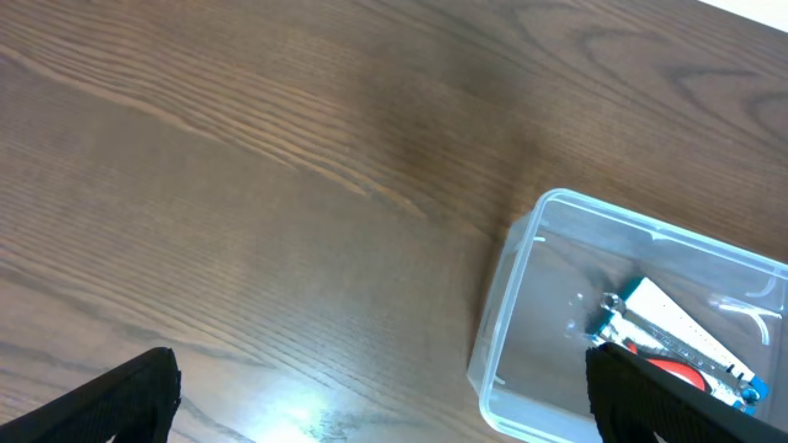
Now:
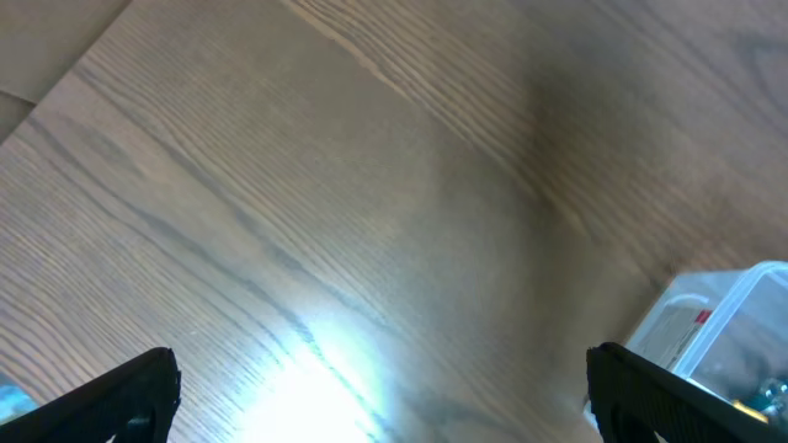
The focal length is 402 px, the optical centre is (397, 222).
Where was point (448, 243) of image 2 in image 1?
[297, 263]
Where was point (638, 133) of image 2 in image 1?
[440, 109]
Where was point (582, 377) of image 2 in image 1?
[459, 345]
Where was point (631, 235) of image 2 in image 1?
[462, 202]
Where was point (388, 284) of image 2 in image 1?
[250, 323]
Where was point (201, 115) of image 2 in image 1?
[7, 218]
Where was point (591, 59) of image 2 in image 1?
[380, 56]
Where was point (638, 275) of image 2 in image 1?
[479, 236]
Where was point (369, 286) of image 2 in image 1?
[232, 330]
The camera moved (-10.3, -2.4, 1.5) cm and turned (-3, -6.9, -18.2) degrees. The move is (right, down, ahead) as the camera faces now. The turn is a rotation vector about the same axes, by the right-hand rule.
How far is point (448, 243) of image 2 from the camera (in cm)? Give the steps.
In image 1: (297, 263)
Lens distortion: small
With the camera's turn undone = (297, 263) rotated by (3, 6.9, 18.2) degrees = (342, 217)
Disparity in x = 342 - 448 = -106 px
Pixels from centre = 342 - 397 = -55 px
Depth = (focal length × move right - pixels from centre × move ahead) / disparity = (402 × (-10.3) - (-55) × 1.5) / (-106) = (-4140.6 - (-82.5)) / (-106) = -4058.1 / (-106) = 38.3 cm
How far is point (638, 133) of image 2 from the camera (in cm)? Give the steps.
In image 1: (440, 109)
Lens distortion: small
With the camera's turn undone = (440, 109) rotated by (3, 6.9, 18.2) degrees = (528, 111)
Disparity in x = 528 - 638 = -110 px
Pixels from centre = 528 - 397 = 131 px
Depth = (focal length × move right - pixels from centre × move ahead) / disparity = (402 × (-10.3) - 131 × 1.5) / (-110) = (-4140.6 - 196.5) / (-110) = -4337.1 / (-110) = 39.4 cm
